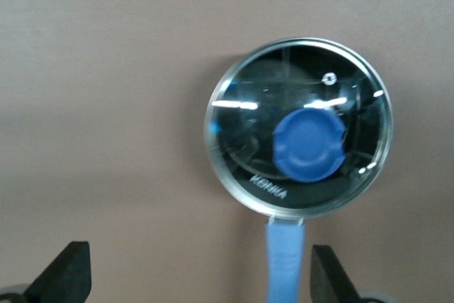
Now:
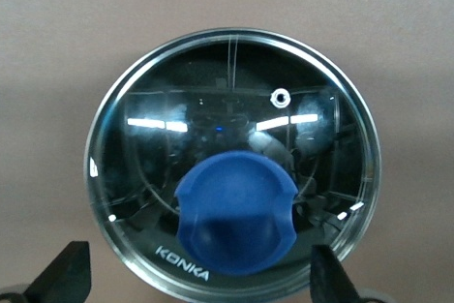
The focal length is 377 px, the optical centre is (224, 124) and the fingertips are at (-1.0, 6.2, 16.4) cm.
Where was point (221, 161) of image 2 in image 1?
[299, 113]
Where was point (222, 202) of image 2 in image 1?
[300, 138]
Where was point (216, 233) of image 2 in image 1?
[296, 157]
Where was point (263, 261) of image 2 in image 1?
[324, 174]
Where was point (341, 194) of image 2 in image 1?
[361, 153]
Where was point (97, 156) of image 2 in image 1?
[216, 120]
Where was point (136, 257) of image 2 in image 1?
[239, 185]
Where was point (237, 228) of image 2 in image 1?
[309, 154]
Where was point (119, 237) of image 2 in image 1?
[228, 172]
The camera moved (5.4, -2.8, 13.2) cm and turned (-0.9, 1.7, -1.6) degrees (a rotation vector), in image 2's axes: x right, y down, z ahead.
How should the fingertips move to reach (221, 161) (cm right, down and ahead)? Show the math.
Match in image 1: (299, 113)
Lens distortion: small
Corrected for the turn = (299, 113) rotated by (0.9, -1.7, 1.6) degrees = (288, 109)
Shift in x = 288 - 221 = 67 px
Pixels from centre = 288 - 224 = 64 px
Depth = (focal length * move right - pixels from centre * move ahead) / shift = (377 * 5.4 - 64 * 13.2) / 67 = (2035.8 - 844.8) / 67 = 1191 / 67 = 17.8 cm
Right of the camera = (x - centre x) * depth / focal length = (221 - 224) * 17.8 / 377 = -0.1 cm
Down from the camera = (y - centre y) * depth / focal length = (161 - 124) * 17.8 / 377 = 1.7 cm
From the fingertips = (right, down, depth) - fingertips = (-0.1, 1.7, 17.8) - (-1.0, 6.2, 16.4) = (0.9, -4.5, 1.4) cm
If I closed now, would that point be between the fingertips? no
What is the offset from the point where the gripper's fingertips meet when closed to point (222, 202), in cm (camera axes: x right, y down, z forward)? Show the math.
Match in image 1: (300, 138)
Lens distortion: small
Corrected for the turn = (300, 138) rotated by (0.9, -1.7, 1.6) degrees = (288, 134)
Shift in y = 134 - 202 = -68 px
Pixels from centre = 134 - 124 = 10 px
Depth = (focal length * move down - pixels from centre * move ahead) / shift = (377 * (-2.8) - 10 * 13.2) / (-68) = (-1055.6 - 132) / (-68) = -1187.6 / (-68) = 17.5 cm
Right of the camera = (x - centre x) * depth / focal length = (222 - 224) * 17.5 / 377 = -0.1 cm
Down from the camera = (y - centre y) * depth / focal length = (202 - 124) * 17.5 / 377 = 3.6 cm
From the fingertips = (right, down, depth) - fingertips = (-0.1, 3.6, 17.5) - (-1.0, 6.2, 16.4) = (0.9, -2.6, 1.1) cm
If I closed now, would that point be between the fingertips? no
